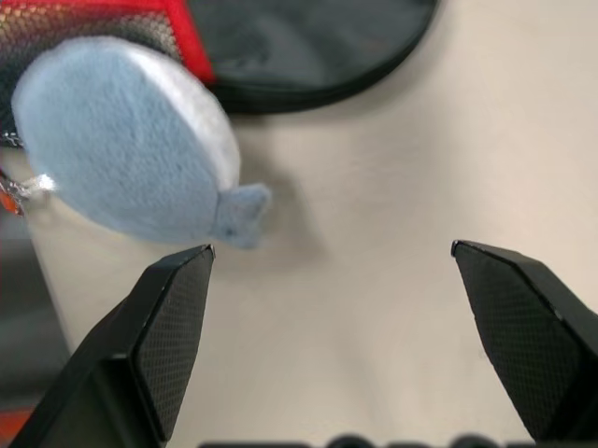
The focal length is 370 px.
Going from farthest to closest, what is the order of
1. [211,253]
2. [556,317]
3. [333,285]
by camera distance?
[333,285] > [211,253] > [556,317]

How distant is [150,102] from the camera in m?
0.126

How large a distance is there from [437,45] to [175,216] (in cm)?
19.4

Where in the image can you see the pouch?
(308, 42)

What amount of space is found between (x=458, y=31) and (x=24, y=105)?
23.7 centimetres

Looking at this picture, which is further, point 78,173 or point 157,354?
point 78,173

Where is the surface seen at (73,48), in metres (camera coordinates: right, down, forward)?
(-0.076, -0.061, 0.126)

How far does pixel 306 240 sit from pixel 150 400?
13.8 cm

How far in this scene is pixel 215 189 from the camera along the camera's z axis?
0.445ft

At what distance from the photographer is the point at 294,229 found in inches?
7.76

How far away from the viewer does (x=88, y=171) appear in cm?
13.2

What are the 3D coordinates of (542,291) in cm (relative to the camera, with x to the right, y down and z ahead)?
(4.8, 1.3, 7.0)

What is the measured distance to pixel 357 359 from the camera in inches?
6.83

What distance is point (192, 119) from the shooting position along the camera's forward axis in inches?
5.04

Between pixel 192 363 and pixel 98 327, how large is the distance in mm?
28

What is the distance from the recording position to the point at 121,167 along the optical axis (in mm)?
130

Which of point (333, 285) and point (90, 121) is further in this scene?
point (333, 285)

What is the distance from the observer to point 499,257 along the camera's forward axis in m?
0.084
